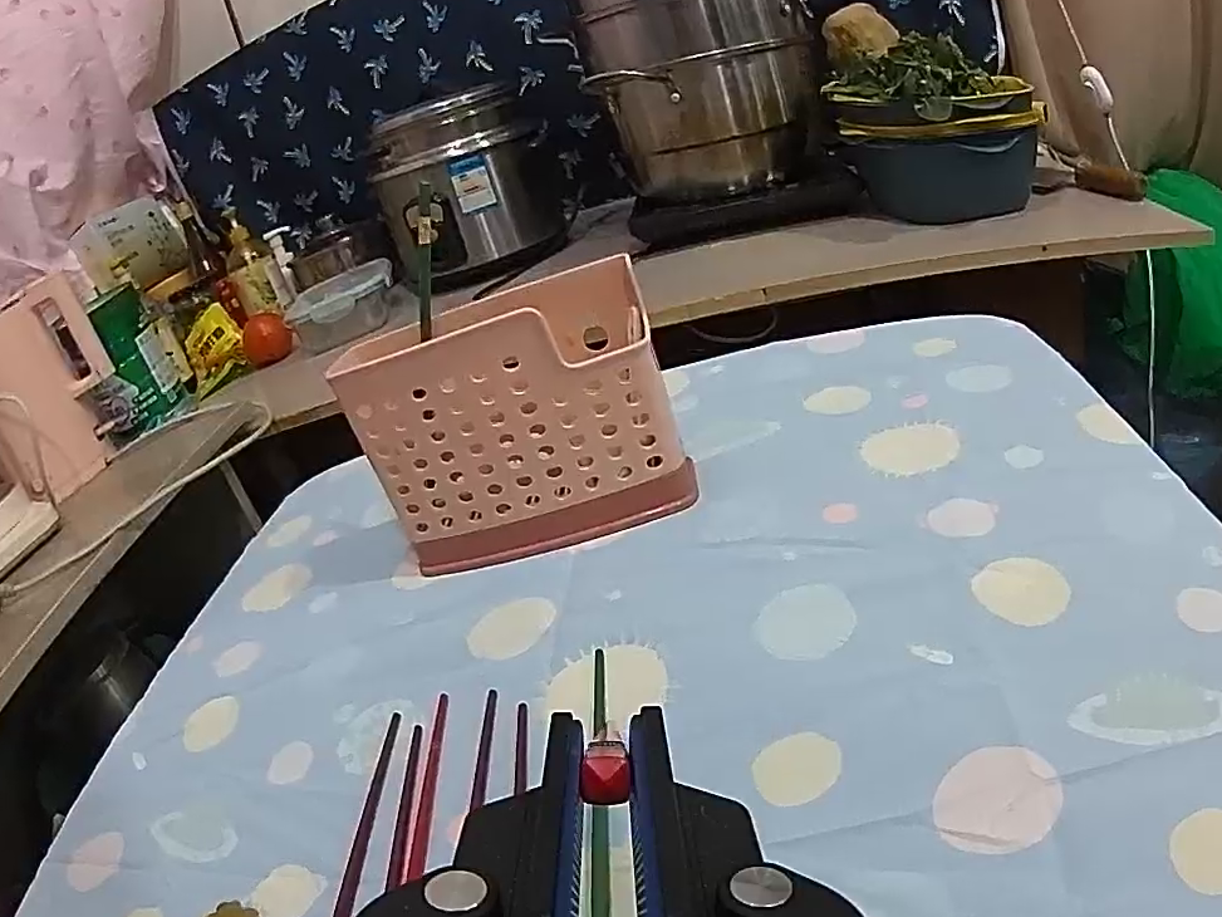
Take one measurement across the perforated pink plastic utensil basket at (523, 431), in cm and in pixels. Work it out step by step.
Actual size ≈ 18.1 cm
Edge pixels: (374, 468), (662, 378)
Size in pixels = √((662 - 374)² + (468 - 378)²) = 302 px
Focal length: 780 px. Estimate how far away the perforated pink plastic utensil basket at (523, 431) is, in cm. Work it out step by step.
Depth = focal length × actual size / size in pixels = 780 × 18.1 / 302 = 46.7 cm
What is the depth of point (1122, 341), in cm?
79.0
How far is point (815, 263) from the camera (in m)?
0.703
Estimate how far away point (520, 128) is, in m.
0.940
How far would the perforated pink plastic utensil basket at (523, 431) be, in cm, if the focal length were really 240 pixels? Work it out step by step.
Depth = focal length × actual size / size in pixels = 240 × 18.1 / 302 = 14.4 cm
